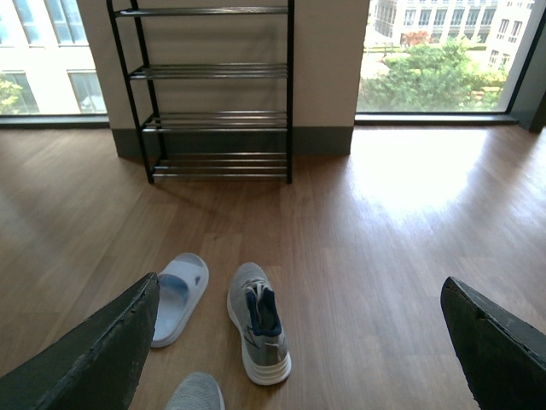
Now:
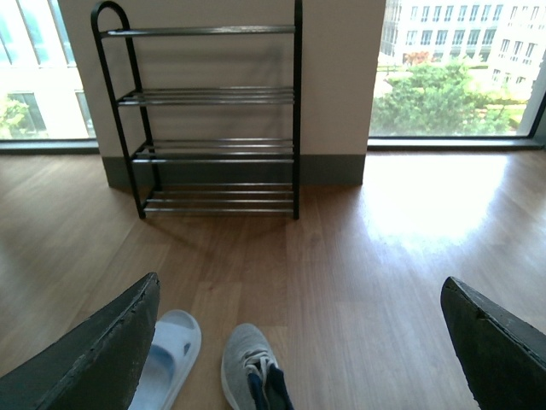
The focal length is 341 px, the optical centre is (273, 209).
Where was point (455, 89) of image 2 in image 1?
[453, 71]
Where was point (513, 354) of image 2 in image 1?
on the gripper
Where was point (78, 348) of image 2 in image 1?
on the gripper
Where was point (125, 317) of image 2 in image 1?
on the gripper
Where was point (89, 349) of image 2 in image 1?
on the gripper
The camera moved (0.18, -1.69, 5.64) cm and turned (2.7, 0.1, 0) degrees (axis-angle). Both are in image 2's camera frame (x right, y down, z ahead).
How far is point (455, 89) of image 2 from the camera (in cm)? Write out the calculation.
Match in image 1: (453, 71)
Lens distortion: small
Without the rotation = (453, 71) rotated by (-2.7, -0.1, 0) degrees = (449, 89)
Disparity in x = 449 - 455 = -6 px, too small to triangulate
Depth ≈ 154.5 cm
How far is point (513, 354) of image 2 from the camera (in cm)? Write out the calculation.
Match in image 1: it moves with the camera, so can't triangulate
Depth ≈ 7.2 cm
